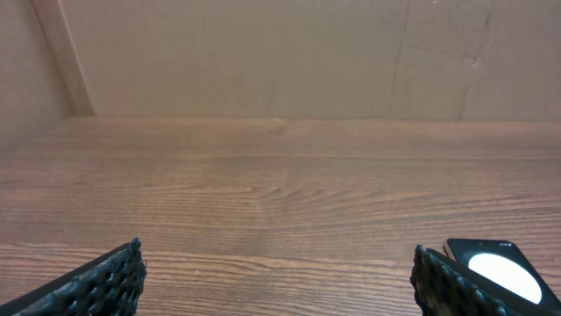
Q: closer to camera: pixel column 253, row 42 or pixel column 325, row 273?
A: pixel column 325, row 273
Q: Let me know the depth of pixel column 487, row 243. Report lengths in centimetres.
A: 30.4
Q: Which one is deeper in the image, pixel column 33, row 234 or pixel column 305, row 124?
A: pixel column 305, row 124
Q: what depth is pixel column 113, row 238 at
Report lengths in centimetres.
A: 33.4
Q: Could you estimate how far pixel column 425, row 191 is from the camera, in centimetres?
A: 39.2
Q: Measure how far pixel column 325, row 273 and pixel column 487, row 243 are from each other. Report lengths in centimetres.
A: 18.1
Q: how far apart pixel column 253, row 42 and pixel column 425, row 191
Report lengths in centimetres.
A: 40.9
